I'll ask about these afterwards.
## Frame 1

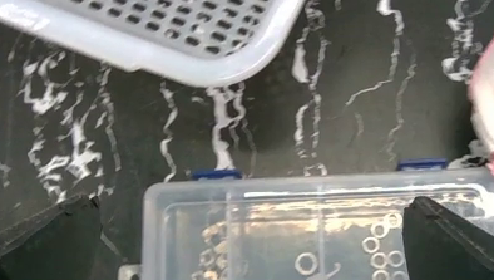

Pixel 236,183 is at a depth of 309mm.
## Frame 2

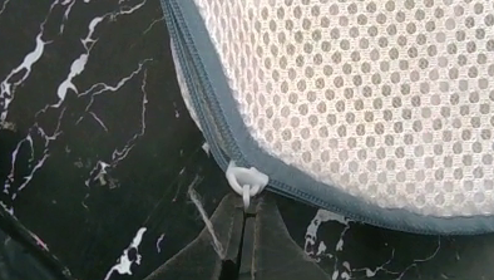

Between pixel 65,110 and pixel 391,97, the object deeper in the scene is pixel 65,110.
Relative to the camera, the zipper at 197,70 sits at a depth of 141mm.
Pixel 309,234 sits 254mm from the camera.
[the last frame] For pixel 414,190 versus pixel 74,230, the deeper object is pixel 74,230.
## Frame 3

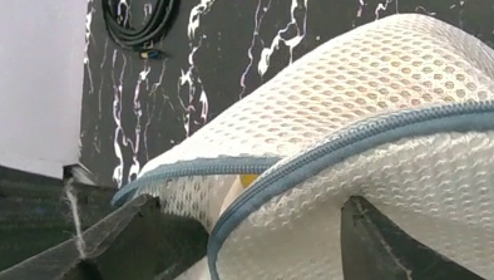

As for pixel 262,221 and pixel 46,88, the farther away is pixel 46,88.
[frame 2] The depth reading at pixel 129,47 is 310mm.
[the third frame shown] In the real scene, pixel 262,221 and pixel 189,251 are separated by 35mm, point to point.
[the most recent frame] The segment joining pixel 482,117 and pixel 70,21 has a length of 649mm.
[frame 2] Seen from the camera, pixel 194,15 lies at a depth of 143mm.
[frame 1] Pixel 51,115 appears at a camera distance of 388mm.
